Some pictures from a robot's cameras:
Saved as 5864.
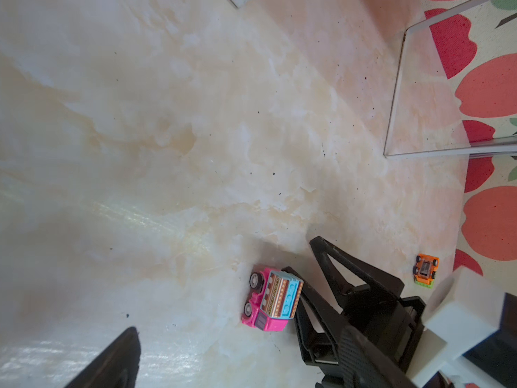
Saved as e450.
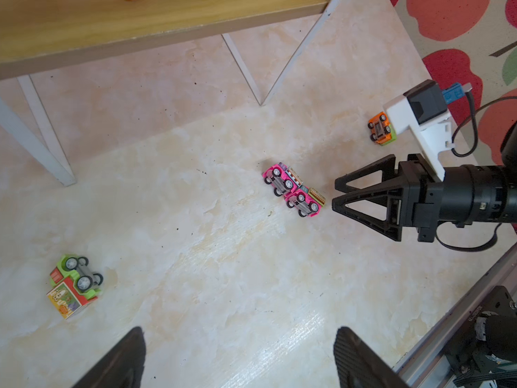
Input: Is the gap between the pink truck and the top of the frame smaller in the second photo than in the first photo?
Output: yes
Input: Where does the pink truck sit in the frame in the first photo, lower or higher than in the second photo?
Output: lower
